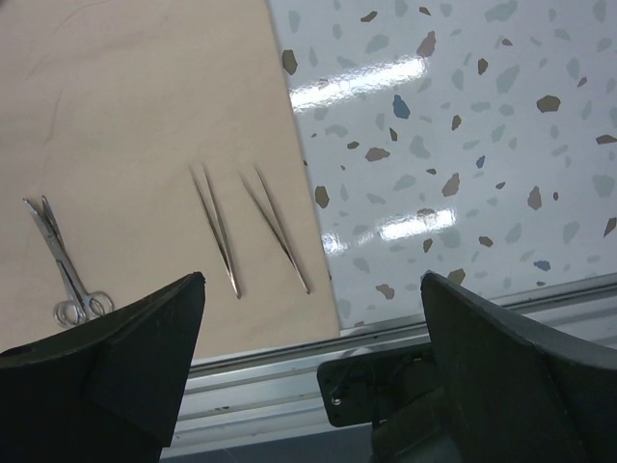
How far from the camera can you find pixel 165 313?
11.1 centimetres

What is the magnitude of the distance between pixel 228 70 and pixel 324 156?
0.364ft

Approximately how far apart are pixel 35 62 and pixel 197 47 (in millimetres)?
148

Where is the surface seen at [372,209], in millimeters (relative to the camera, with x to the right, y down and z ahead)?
(51, -25, 347)

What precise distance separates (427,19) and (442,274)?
221 millimetres

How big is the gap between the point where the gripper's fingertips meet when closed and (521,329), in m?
0.08

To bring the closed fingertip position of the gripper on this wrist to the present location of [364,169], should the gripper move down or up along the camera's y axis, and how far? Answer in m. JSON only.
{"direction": "up", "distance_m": 0.079}

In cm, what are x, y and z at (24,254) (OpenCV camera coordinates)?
(-29.2, 1.7, 37.5)

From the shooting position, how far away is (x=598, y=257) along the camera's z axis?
1.124 ft

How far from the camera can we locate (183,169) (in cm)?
34.6

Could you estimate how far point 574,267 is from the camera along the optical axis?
1.135 feet

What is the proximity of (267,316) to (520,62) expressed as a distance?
12.52 inches

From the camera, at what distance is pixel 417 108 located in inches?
12.80

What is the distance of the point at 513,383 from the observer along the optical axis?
81mm

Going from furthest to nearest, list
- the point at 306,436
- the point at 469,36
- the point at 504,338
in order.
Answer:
the point at 306,436, the point at 469,36, the point at 504,338

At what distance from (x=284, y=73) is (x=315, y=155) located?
0.07 metres

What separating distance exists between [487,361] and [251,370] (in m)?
0.33

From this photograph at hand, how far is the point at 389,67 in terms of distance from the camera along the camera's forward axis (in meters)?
0.32

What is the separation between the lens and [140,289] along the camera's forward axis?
0.38 m

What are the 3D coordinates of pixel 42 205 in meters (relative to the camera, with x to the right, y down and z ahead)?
(-0.265, -0.031, 0.363)

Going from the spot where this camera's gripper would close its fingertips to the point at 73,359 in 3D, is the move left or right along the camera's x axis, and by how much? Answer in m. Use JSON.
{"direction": "left", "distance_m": 0.044}

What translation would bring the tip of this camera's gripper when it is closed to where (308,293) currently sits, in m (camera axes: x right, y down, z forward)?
(-0.007, 0.036, 0.216)

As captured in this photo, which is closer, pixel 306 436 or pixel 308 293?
pixel 308 293

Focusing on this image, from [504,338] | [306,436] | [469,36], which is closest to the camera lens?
[504,338]

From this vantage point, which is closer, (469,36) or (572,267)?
(469,36)

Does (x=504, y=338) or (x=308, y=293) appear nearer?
(x=504, y=338)

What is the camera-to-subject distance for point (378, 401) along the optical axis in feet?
1.24
